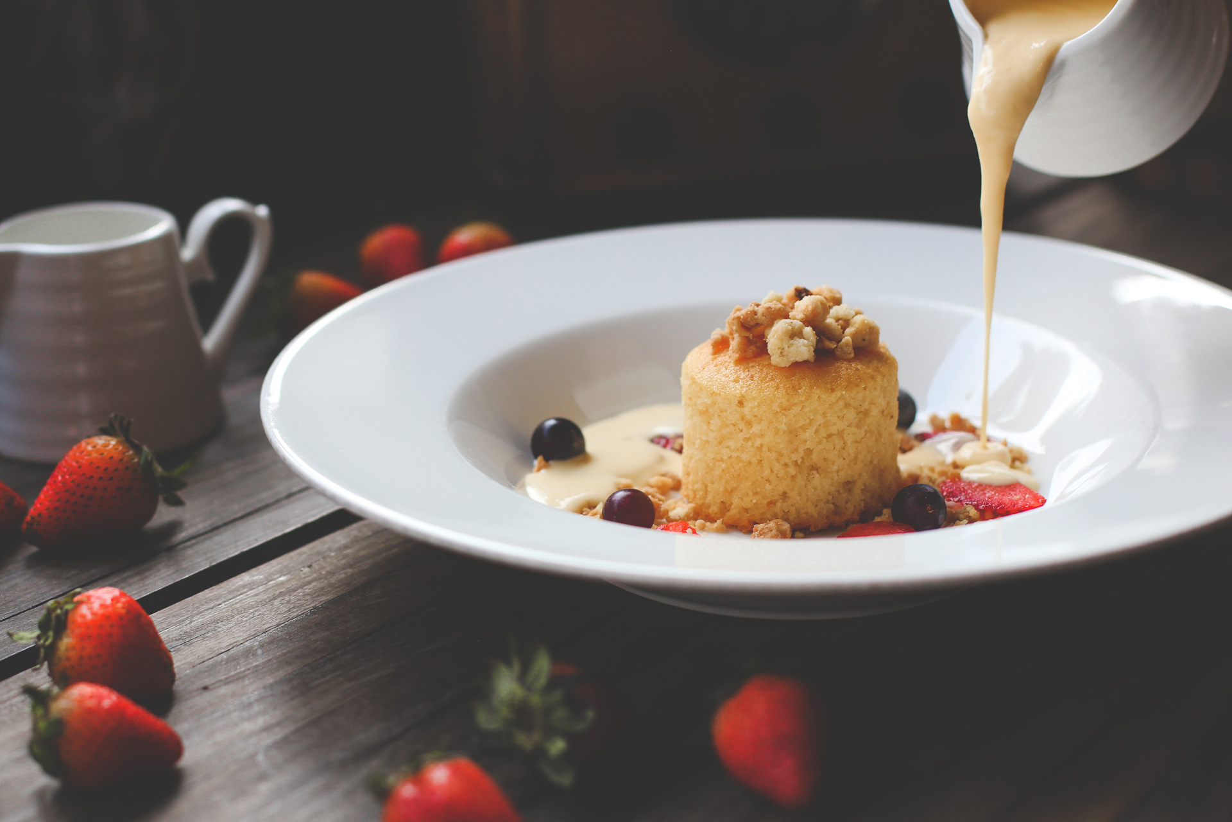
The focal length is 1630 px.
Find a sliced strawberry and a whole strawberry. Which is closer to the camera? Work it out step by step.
Sliced strawberry: pixel (992, 497), depth ≈ 44.0 cm
Whole strawberry: pixel (102, 643), depth ≈ 36.5 cm
Compare the depths: 36.5 < 44.0
Closer: whole strawberry
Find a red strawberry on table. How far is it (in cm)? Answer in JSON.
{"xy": [101, 489], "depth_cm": 43.3}
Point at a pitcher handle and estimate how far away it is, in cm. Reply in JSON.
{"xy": [207, 273], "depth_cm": 52.0}
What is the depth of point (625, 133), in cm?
67.9
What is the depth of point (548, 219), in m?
0.703
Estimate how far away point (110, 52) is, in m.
0.617
